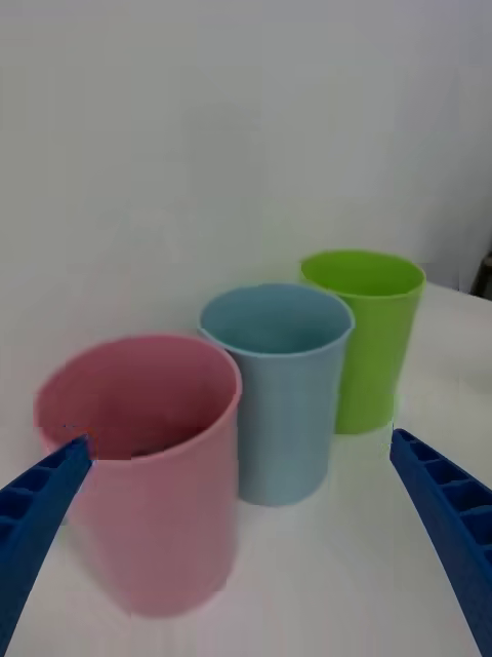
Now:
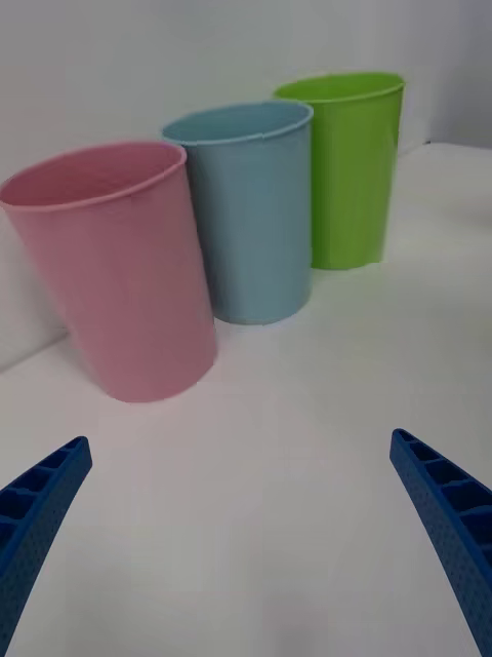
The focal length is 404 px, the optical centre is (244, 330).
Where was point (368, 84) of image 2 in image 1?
[381, 263]
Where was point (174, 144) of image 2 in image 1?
[221, 349]
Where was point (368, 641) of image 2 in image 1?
out of view
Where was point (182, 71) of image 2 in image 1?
[212, 248]
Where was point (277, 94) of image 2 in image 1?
[299, 270]
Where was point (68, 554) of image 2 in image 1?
out of view
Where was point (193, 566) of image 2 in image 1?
out of view
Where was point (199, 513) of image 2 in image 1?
out of view
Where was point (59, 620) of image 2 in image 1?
out of view
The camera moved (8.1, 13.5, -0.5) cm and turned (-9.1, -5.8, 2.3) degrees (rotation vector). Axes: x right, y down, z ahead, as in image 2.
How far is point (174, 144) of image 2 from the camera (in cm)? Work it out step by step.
In image 1: (221, 349)
Lens distortion: small
With the camera's turn undone = (221, 349) rotated by (9.1, 5.8, -2.3) degrees = (261, 285)
Disparity in y = 285 - 144 = 141 px
Pixels from centre = 285 - 330 = -45 px
Depth = (focal length * move down - pixels from centre * move ahead) / disparity = (404 * 13.5 - (-45) * (-0.5)) / 141 = (5454 - 22.5) / 141 = 5431.5 / 141 = 38.5 cm
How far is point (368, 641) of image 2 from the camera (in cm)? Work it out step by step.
In image 1: out of view, so can't triangulate
Depth by eye: about 23.8 cm
